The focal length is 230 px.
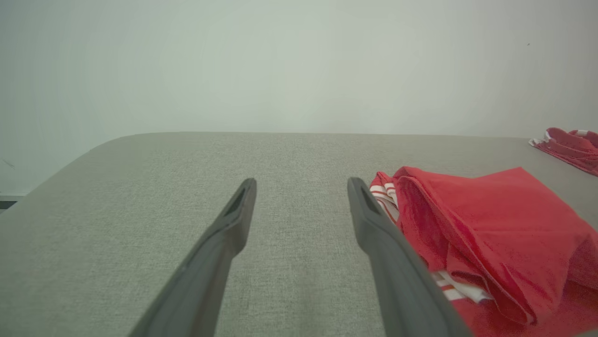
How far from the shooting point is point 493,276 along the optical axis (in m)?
0.159

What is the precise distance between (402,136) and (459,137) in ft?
0.453

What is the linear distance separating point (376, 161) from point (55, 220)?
0.413 metres

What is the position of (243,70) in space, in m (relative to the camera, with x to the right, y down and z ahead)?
(-0.137, -0.263, 0.551)

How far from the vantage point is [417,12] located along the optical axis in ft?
1.672

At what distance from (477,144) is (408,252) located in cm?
51.0

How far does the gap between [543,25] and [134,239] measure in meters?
0.954

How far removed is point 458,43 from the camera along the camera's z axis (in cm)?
54.8

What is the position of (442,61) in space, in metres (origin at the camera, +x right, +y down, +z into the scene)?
(0.365, -0.299, 0.569)

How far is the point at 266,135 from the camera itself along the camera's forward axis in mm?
436

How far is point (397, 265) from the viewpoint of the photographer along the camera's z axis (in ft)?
0.225

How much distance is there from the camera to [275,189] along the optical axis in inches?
11.05

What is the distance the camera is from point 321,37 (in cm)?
52.7

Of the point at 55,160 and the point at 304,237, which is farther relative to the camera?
the point at 55,160

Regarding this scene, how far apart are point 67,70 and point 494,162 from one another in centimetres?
93.2

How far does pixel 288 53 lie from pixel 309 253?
19.49 inches

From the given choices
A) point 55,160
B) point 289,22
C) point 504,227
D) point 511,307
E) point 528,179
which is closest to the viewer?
point 511,307

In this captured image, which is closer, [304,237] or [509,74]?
[304,237]

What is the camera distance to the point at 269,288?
0.184 meters

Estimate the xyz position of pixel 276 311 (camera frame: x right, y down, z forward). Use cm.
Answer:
(-1.8, 10.2, 17.1)

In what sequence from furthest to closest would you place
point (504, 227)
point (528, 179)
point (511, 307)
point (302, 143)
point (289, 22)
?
point (289, 22) > point (302, 143) > point (528, 179) > point (504, 227) > point (511, 307)

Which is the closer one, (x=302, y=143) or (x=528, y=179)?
(x=528, y=179)

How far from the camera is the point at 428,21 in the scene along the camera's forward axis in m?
0.521
